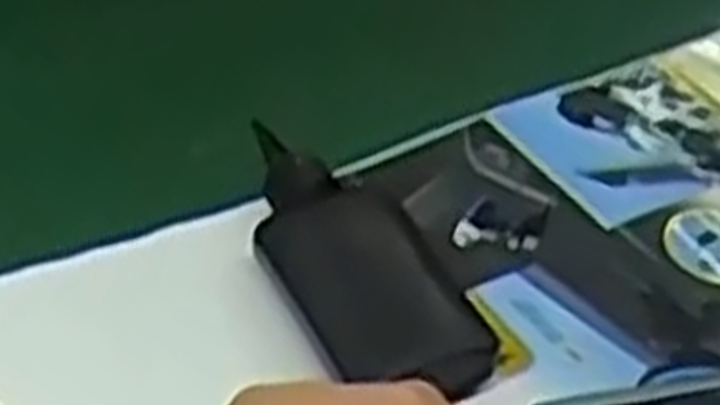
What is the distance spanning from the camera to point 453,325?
1.721 feet

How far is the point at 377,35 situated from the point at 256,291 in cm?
62.6

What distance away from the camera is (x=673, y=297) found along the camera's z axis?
0.557m

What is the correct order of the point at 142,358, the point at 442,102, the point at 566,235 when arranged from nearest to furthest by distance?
1. the point at 142,358
2. the point at 566,235
3. the point at 442,102

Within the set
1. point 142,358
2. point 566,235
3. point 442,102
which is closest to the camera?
point 142,358

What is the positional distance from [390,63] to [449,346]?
0.651m

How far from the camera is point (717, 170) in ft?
2.017

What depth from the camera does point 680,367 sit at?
53.3 centimetres

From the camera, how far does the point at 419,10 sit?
1.098 meters

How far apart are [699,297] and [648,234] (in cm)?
3.8

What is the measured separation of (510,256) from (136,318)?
13.9 centimetres

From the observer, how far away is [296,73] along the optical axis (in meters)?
1.150

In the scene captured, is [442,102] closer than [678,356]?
No

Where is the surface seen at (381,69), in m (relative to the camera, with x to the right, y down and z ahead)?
(0.016, -0.101, 1.161)

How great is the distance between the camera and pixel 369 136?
3.989 ft

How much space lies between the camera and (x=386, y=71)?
1.157m

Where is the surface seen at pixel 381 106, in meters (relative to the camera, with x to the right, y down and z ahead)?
(0.016, -0.075, 1.194)

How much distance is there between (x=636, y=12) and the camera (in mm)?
1089

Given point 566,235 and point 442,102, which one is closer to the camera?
point 566,235

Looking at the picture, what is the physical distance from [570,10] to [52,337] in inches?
24.99

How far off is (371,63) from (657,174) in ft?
1.824

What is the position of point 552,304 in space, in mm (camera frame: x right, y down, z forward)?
(69, 37, 551)
